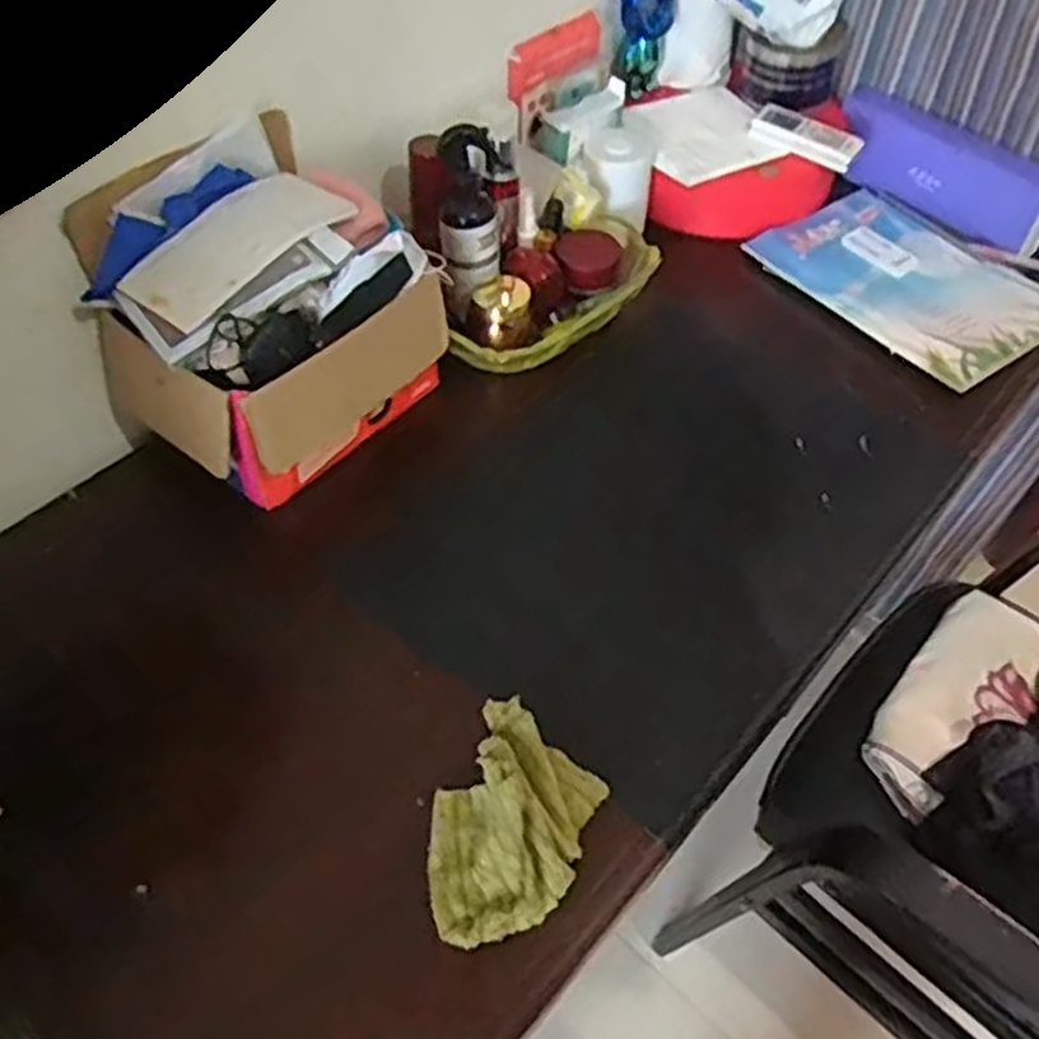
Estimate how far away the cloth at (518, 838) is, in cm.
60.1
